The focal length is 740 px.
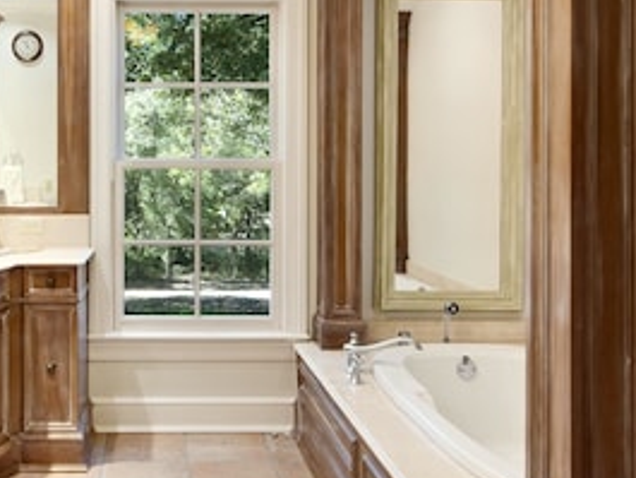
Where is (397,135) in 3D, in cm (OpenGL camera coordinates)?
(36, 51, -368)

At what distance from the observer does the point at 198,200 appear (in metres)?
3.71

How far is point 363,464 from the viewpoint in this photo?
8.55ft

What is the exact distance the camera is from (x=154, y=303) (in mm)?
3718

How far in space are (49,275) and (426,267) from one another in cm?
179

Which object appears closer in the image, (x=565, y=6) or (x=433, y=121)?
(x=565, y=6)

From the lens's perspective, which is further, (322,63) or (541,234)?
(322,63)

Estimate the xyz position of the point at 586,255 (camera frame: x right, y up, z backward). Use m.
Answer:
(0.47, -0.02, -1.46)

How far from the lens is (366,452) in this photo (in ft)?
8.38

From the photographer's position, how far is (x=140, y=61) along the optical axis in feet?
11.8

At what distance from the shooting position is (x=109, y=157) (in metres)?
3.52

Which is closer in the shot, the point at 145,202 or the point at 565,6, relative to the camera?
the point at 565,6

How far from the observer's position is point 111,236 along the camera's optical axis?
141 inches

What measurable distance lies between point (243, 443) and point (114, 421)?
2.11 ft

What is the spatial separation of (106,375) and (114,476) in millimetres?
599

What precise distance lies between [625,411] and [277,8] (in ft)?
8.90

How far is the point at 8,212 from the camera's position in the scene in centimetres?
343

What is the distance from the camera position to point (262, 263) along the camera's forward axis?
380 centimetres

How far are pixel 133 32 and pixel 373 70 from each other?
3.93 feet

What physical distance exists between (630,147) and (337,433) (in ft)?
5.90

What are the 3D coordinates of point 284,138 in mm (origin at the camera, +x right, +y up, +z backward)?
(-181, 506, -3698)
